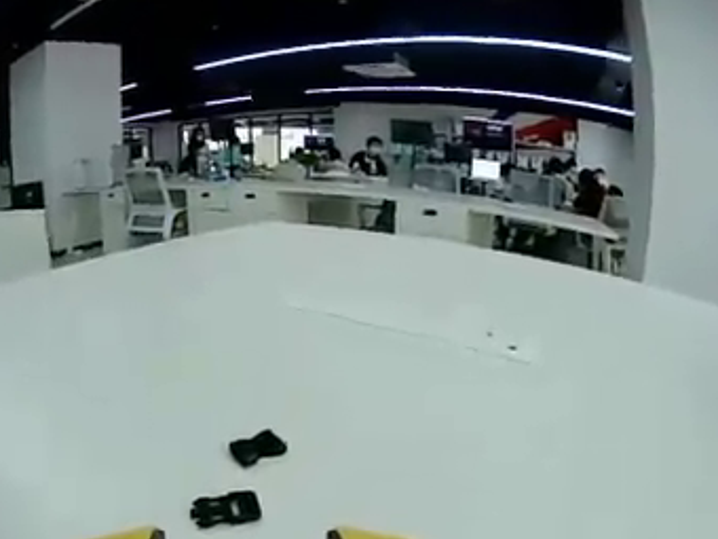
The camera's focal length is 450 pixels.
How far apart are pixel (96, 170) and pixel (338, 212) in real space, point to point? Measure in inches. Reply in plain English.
The 3D distance between pixel (96, 170) and pixel (338, 212) comes to 113.5 in.
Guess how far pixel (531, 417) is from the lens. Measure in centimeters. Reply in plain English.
Looking through the camera, pixel (531, 417) is about 29.9 cm away.
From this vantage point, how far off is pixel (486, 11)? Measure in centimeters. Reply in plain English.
The distance between the lens and pixel (486, 11) is 368.6 cm.
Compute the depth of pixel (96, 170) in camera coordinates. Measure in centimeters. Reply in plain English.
From the viewpoint of this photo, pixel (96, 170) is 420.2 cm away.
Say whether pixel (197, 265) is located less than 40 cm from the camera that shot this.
no
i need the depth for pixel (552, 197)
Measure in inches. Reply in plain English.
The camera is separated from pixel (552, 197) by 143.5 in.
